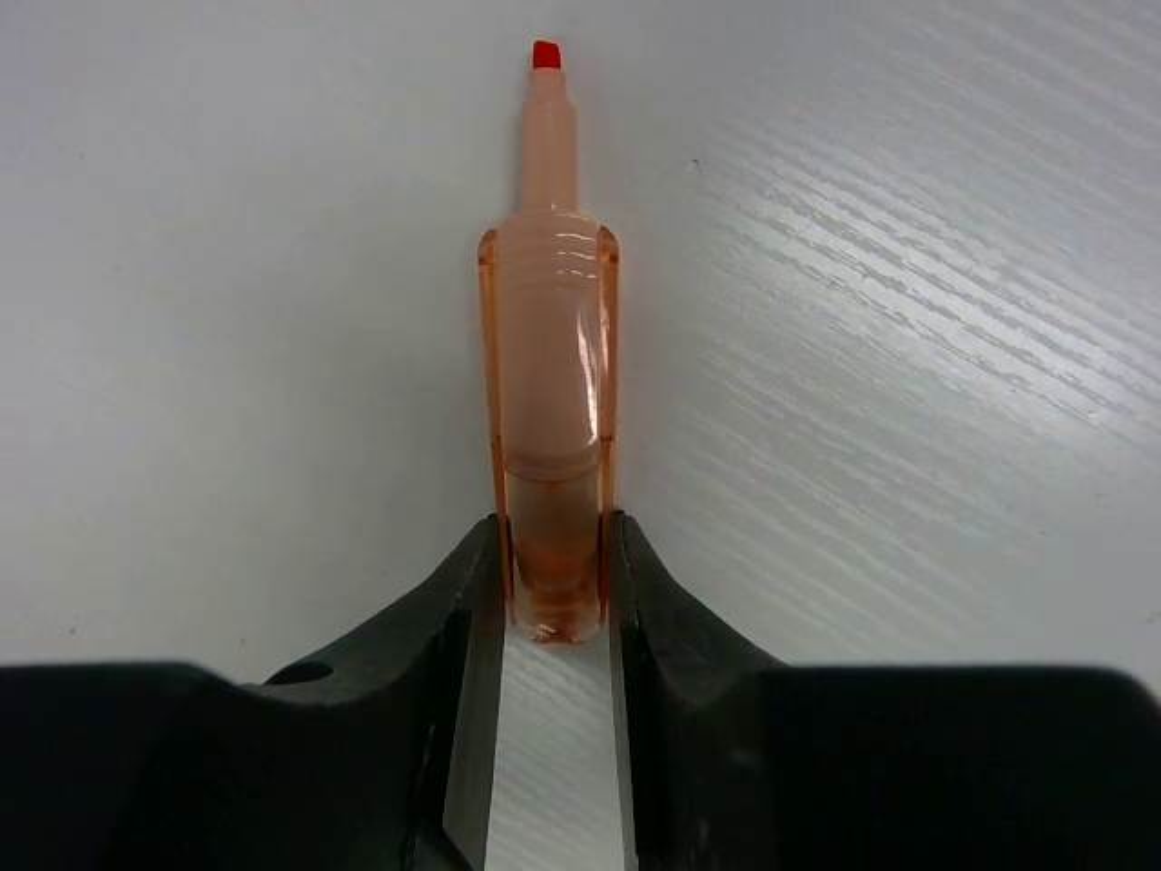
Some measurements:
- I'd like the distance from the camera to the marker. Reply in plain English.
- Maybe 12.9 cm.
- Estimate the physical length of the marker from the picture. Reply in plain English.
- Approximately 11.5 cm.
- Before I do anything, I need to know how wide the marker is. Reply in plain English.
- Something like 2.5 cm.
